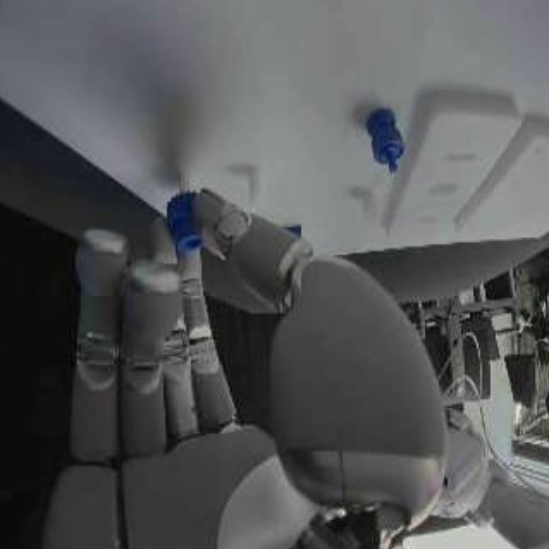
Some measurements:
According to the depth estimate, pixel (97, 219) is 16.0 centimeters from the camera.
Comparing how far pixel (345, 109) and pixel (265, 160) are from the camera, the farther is pixel (265, 160).
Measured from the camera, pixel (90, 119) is 7.4 centimeters away.
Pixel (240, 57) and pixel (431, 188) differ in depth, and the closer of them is pixel (240, 57).
